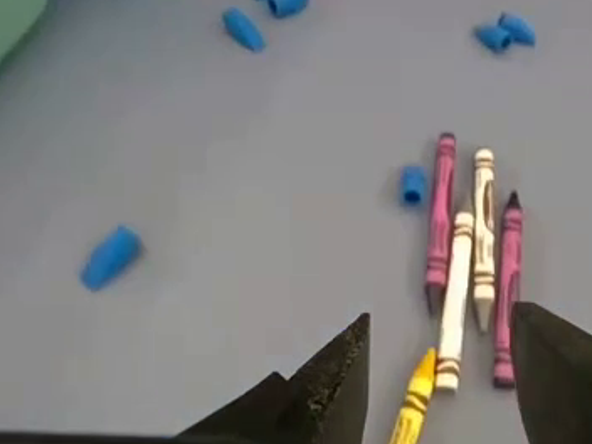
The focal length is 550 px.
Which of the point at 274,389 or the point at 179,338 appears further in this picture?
the point at 179,338

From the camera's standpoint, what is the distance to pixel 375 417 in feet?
0.623

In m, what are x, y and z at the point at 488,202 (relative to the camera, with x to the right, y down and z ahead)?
(0.085, -0.009, 0.231)

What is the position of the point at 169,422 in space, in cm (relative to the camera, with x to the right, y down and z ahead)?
(-4.2, 6.8, 19.0)

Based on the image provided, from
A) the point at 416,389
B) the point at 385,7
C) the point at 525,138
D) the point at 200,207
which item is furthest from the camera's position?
the point at 385,7

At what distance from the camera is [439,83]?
0.278 m

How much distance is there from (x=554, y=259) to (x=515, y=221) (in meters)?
0.024

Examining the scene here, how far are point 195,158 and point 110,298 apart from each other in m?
0.071

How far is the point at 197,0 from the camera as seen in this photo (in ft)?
0.999

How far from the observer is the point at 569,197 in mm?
242

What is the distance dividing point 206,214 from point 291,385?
0.555 feet

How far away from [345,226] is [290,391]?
16.5 centimetres

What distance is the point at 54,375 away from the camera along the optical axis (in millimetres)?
199

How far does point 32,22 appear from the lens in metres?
0.279

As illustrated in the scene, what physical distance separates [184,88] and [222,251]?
0.300 ft

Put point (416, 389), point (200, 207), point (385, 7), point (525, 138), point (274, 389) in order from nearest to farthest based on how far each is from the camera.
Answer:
point (274, 389), point (416, 389), point (200, 207), point (525, 138), point (385, 7)

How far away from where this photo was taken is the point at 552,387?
7.8 cm

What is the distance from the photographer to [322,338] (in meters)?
0.205

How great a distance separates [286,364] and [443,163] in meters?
0.113

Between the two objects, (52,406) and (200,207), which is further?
(200,207)

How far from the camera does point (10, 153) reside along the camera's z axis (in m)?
0.248

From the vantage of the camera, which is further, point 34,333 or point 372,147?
point 372,147

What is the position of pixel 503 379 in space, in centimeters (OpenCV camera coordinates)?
(7.6, 5.8, 19.0)
